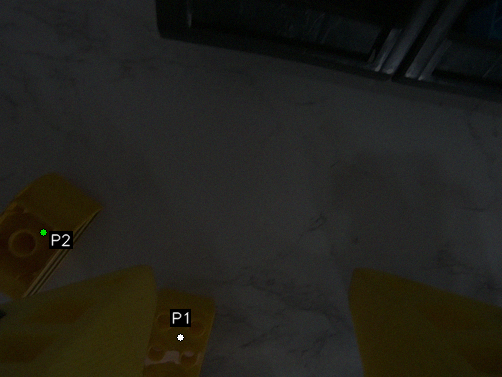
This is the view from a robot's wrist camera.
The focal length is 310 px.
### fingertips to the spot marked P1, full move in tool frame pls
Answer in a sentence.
To land the fingertips on the spot marked P1, translate the gripper 0.037m left, 0.069m down and 0.028m forward.

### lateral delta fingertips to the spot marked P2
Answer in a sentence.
The left/right displacement of the spot marked P2 relative to the tool tip is 0.101m left.

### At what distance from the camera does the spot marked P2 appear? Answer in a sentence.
The spot marked P2 appears at a camera distance of 0.146m.

